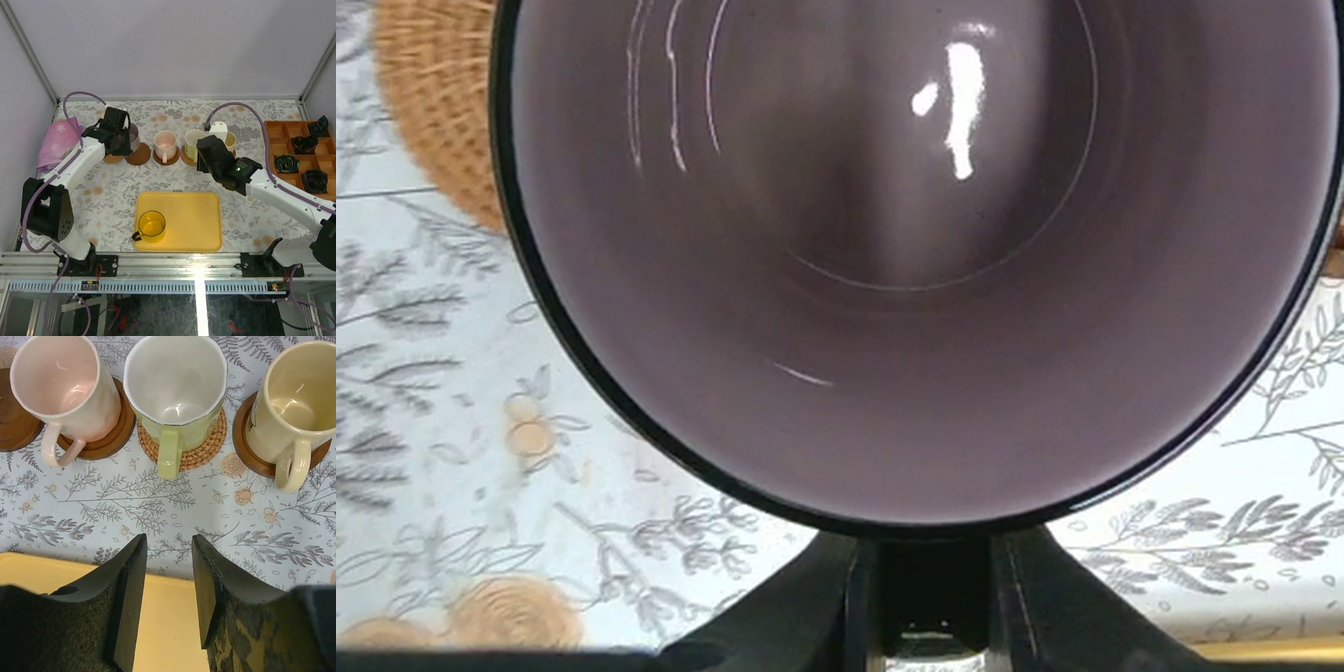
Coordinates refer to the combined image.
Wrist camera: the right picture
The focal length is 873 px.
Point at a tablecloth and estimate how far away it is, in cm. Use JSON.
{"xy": [372, 414], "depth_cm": 25.1}
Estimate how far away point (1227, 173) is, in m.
0.106
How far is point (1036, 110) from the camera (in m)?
0.127
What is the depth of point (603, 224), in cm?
9.5
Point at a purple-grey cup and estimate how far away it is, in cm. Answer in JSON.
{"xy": [906, 170], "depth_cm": 12.8}
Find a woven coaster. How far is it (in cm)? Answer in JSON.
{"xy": [437, 47], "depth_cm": 22.5}
